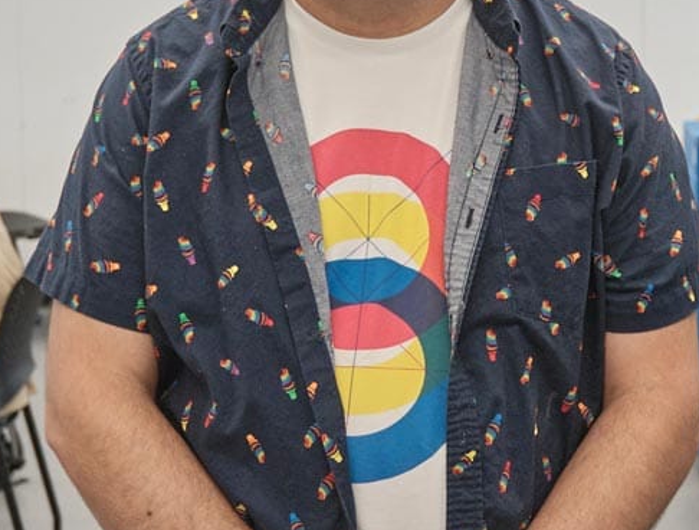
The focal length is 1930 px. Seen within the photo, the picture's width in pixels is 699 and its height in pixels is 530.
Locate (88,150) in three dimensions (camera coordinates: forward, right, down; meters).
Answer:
(1.78, -0.24, -0.10)

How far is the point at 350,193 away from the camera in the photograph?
5.72ft

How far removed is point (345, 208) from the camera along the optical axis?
1.74 meters

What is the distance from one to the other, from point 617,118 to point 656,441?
297mm

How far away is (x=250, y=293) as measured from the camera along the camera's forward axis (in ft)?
5.60

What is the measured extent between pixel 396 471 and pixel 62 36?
590cm

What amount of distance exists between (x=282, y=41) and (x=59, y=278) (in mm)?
297

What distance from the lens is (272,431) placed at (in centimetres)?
172

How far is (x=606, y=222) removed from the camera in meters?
1.78

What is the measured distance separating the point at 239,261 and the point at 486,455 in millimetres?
278

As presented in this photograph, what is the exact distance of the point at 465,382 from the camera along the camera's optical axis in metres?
1.71

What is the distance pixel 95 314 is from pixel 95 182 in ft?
0.39

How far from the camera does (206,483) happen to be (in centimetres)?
173

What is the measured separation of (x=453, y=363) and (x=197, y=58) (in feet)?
1.18

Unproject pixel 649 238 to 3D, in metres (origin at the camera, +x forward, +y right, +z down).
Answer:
(1.78, 0.28, -0.02)

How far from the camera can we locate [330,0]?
5.81ft

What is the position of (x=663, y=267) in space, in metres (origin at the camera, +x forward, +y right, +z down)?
(1.78, 0.29, 0.00)

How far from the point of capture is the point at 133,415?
1.73 meters
